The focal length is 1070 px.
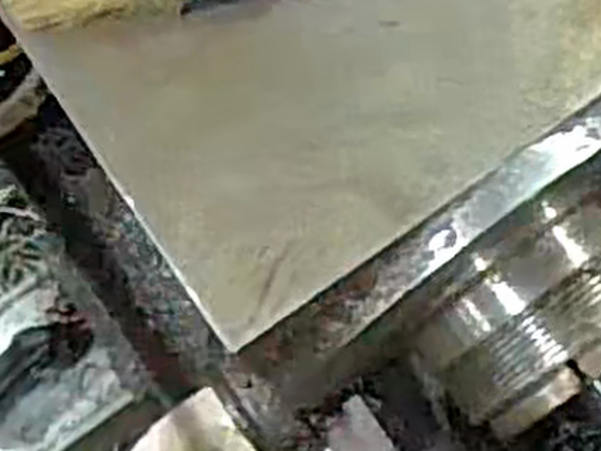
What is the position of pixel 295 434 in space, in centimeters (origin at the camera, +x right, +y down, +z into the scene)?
(-0.1, 7.6, 39.7)

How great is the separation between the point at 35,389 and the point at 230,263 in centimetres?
38.6

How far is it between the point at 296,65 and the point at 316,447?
19.6cm

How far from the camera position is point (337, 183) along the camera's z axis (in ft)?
0.783

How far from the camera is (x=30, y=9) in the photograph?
0.247 meters

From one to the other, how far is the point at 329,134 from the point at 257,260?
0.033 metres

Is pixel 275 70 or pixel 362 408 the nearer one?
pixel 275 70

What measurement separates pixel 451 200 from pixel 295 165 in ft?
0.117

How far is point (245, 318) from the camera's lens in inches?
9.17

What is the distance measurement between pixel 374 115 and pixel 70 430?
397mm

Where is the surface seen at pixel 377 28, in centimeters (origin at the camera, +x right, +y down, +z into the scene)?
(1.8, -4.5, 24.3)

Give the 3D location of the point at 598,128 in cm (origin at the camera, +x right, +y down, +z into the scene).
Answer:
(6.8, -2.2, 23.9)

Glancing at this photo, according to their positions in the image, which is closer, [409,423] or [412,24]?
[412,24]

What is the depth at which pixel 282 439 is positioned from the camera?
0.398 metres

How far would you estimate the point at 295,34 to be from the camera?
0.244m

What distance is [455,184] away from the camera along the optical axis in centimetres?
23.6

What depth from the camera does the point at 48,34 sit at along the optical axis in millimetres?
247

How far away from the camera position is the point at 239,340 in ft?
0.762

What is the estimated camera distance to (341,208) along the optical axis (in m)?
0.237

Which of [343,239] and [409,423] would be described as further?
[409,423]

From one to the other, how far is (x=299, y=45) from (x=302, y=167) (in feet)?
0.093
